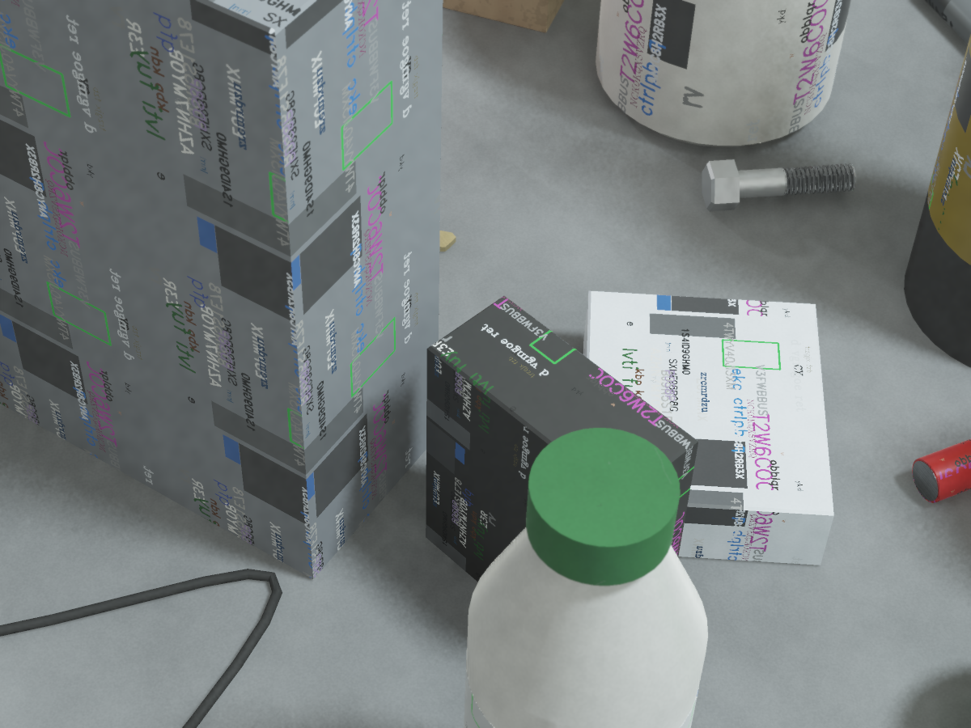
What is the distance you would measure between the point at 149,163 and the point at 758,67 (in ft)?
0.865

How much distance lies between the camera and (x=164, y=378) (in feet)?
1.698

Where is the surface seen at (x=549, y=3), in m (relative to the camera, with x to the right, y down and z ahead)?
(0.024, -0.137, 0.711)

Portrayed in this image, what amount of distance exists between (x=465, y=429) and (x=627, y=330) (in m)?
0.097

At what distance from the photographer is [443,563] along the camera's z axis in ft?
1.805

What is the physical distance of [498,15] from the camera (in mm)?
720

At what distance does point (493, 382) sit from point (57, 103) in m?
0.130

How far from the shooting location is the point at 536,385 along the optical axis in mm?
485

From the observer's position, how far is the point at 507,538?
1.694 feet

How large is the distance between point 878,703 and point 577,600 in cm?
17.9

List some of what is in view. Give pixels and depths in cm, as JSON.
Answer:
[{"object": "bolt", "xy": [769, 182], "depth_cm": 64.9}]

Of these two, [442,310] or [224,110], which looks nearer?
[224,110]

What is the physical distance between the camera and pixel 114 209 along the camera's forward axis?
18.75 inches

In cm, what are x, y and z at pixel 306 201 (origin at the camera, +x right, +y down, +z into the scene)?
(-4.2, -3.8, 44.1)

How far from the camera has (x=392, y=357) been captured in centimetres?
52.5

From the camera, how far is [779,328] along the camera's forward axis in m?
0.582

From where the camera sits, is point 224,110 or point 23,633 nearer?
point 224,110

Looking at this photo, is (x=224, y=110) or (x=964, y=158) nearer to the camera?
(x=224, y=110)
